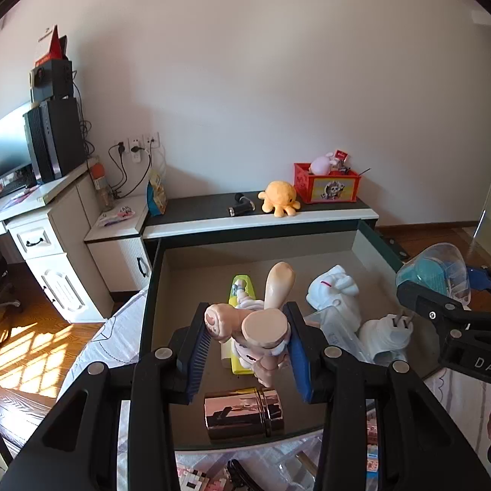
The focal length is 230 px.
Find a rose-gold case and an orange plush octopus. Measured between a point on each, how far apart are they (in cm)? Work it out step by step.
Rose-gold case: pixel (243, 414), depth ≈ 12.7 cm
Orange plush octopus: pixel (281, 198), depth ≈ 104.1 cm
Difference across the image ≈ 37.7 cm
Depth difference = 104.1 - 12.7 = 91.4 cm
Distance = √(difference across the image² + depth difference²) = √(37.7² + 91.4²) = 98.9 cm
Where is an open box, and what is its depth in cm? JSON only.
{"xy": [360, 246], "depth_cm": 31.2}
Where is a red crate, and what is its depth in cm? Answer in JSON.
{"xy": [326, 183], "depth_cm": 111.8}
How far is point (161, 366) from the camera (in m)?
0.068
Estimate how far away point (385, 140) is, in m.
1.211
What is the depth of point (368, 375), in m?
0.065
